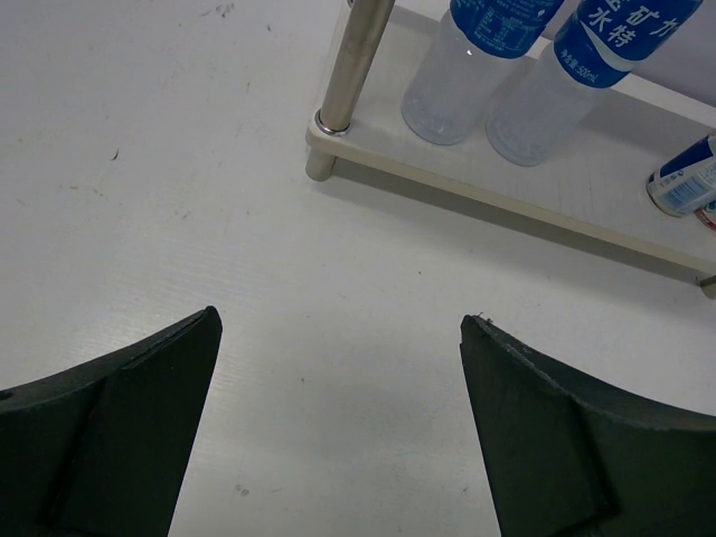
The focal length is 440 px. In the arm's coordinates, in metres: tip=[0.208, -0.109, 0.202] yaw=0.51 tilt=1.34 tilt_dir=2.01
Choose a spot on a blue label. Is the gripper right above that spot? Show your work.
Blue label: at (608, 36)
Going straight down, the gripper lands at: (267, 404)
Offset right in the picture ~ 0.171 m
Offset up in the picture ~ 0.212 m
Picture right, in the arm's axes = (cos(yaw), sin(yaw)) = (cos(0.51), sin(0.51)) = (0.873, 0.488)
Picture up, in the arm's axes = (-sin(yaw), cos(yaw)) = (-0.488, 0.873)
Move = offset right * picture right + offset up * picture up = 0.171 * (0.873, 0.488) + 0.212 * (-0.488, 0.873) = (0.046, 0.269) m
Target = tip + move = (0.208, -0.109) + (0.046, 0.269) = (0.254, 0.160) m
Distance to move = sqrt(0.046**2 + 0.269**2) = 0.273 m
Lined up (within 0.02 m)? 0.273 >= 0.02, so no
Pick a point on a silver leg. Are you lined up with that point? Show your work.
Silver leg: at (369, 16)
Going straight down, the gripper lands at: (267, 404)
Offset right in the picture ~ 0.018 m
Offset up in the picture ~ 0.204 m
Picture right, in the arm's axes = (cos(yaw), sin(yaw)) = (cos(0.51), sin(0.51)) = (0.873, 0.488)
Picture up, in the arm's axes = (-sin(yaw), cos(yaw)) = (-0.488, 0.873)
Move = offset right * picture right + offset up * picture up = 0.018 * (0.873, 0.488) + 0.204 * (-0.488, 0.873) = (-0.084, 0.187) m
Target = tip + move = (0.208, -0.109) + (-0.084, 0.187) = (0.124, 0.078) m
Distance to move = sqrt((-0.084)**2 + 0.187**2) = 0.205 m
Lined up (within 0.02 m)? 0.205 >= 0.02, so no
